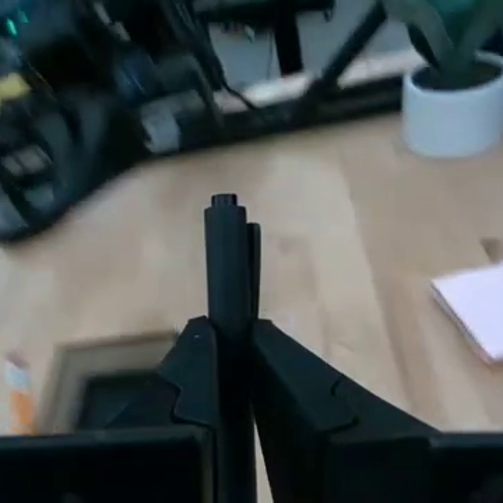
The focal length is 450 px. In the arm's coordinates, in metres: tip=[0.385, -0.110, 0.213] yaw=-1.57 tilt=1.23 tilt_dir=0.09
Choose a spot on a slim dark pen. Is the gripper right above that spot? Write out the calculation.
Slim dark pen: pixel (225, 273)
Spot straight below the gripper: (232, 335)
Offset right in the image ≈ 0.002 m
Offset up in the image ≈ 0.003 m
Image right, in the arm's axes = (cos(yaw), sin(yaw)) = (cos(-1.57), sin(-1.57)) = (0.001, -1.000)
Image up, in the arm's axes = (-sin(yaw), cos(yaw)) = (1.000, 0.001)
Move = offset right × image right + offset up × image up = 0.002 × (0.001, -1.000) + 0.003 × (1.000, 0.001) = (0.003, -0.002) m
Target = tip + move = (0.385, -0.110) + (0.003, -0.002) = (0.388, -0.112) m
Length of the move = √(0.003² + (-0.002)²) = 0.004 m
Lined up (within 0.02 m)? 0.004 < 0.02, so yes
